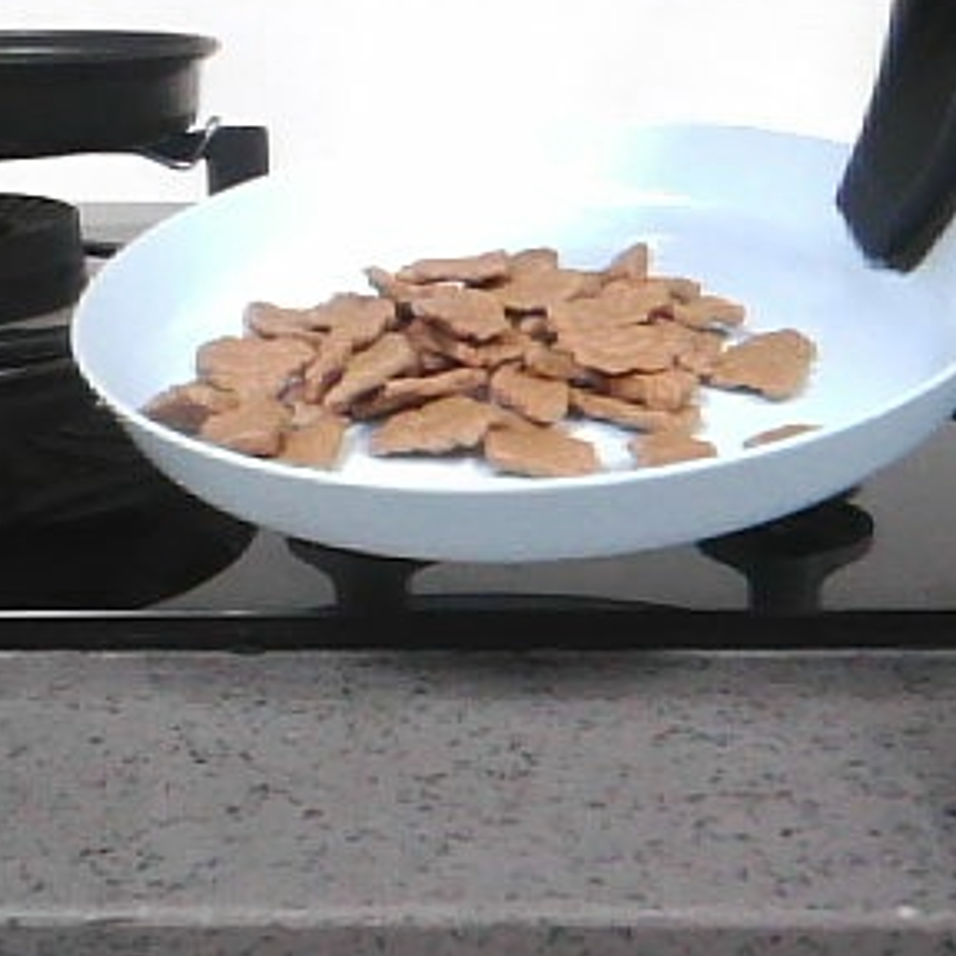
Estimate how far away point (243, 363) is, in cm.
31.5
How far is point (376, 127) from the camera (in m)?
0.78
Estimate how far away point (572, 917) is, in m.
0.23
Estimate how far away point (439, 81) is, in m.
0.77
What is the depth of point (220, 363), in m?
0.32
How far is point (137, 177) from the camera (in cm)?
78.7
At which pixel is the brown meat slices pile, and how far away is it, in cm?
(565, 363), 30.2 cm
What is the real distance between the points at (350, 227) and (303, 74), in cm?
41.4
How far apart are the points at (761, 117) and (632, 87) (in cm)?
6.3
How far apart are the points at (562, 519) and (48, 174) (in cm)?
62.0
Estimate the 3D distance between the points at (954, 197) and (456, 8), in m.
0.48
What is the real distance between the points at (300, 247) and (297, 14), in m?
0.43
